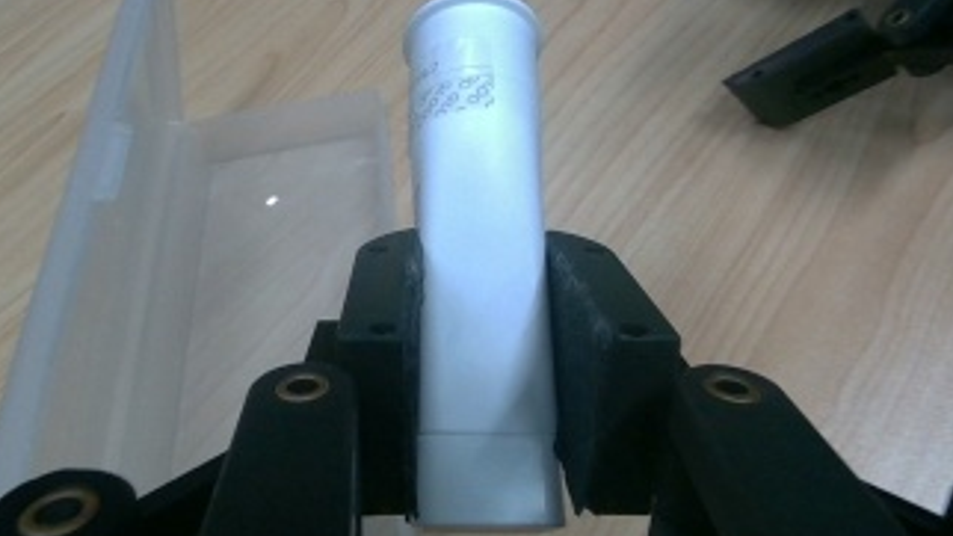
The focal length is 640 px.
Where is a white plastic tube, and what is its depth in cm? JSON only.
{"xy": [486, 487], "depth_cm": 8.7}
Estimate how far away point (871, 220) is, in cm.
18.7
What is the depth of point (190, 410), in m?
0.187
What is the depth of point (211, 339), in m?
0.199
